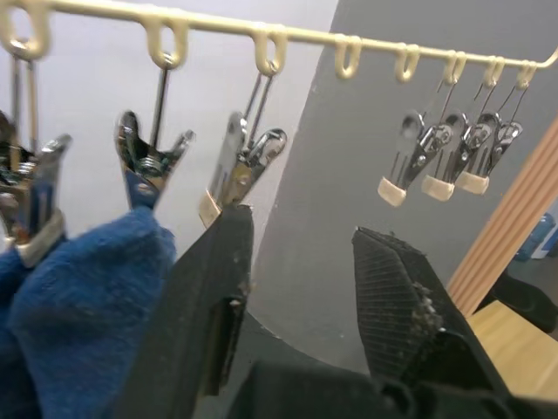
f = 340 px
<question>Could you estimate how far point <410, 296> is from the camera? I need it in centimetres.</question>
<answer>Looks like 7.1 centimetres.</answer>
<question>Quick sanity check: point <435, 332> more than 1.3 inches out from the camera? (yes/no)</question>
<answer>Yes</answer>
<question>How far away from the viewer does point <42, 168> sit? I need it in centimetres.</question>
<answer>12.6 centimetres, roughly.</answer>
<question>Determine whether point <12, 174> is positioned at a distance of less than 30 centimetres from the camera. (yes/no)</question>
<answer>Yes</answer>
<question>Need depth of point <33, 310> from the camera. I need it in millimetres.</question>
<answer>The depth is 108 millimetres.</answer>
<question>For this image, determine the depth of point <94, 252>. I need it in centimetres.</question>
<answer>Somewhere near 11.0 centimetres.</answer>
